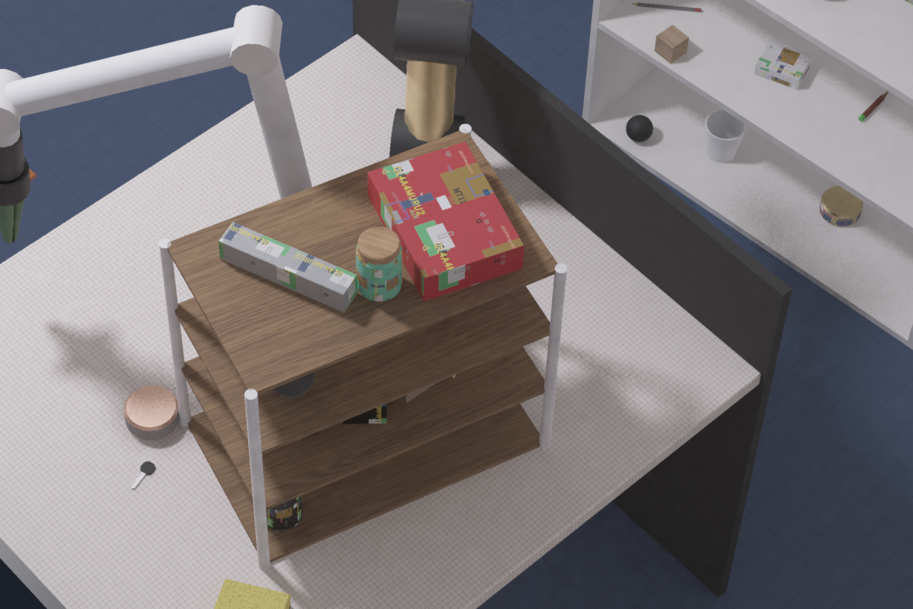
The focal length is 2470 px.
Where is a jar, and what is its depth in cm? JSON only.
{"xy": [379, 264], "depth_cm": 338.2}
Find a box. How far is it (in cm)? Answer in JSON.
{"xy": [288, 267], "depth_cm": 343.3}
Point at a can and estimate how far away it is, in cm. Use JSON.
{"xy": [151, 413], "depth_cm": 383.5}
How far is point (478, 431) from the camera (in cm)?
386.1
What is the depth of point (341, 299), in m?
3.42
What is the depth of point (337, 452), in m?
3.65
